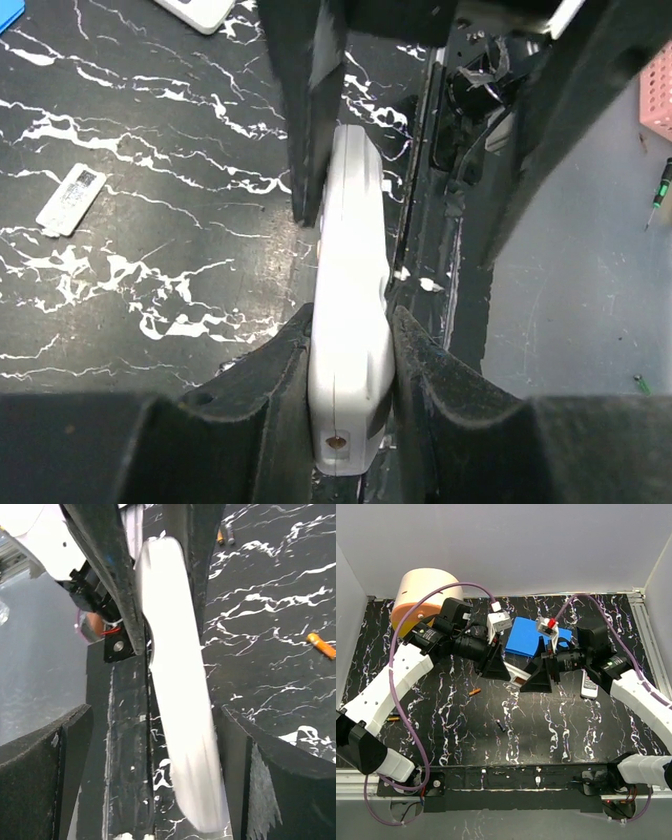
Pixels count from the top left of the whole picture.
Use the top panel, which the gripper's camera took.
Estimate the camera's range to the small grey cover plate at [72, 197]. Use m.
0.340 m
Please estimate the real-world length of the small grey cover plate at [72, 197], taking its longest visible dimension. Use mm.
60 mm
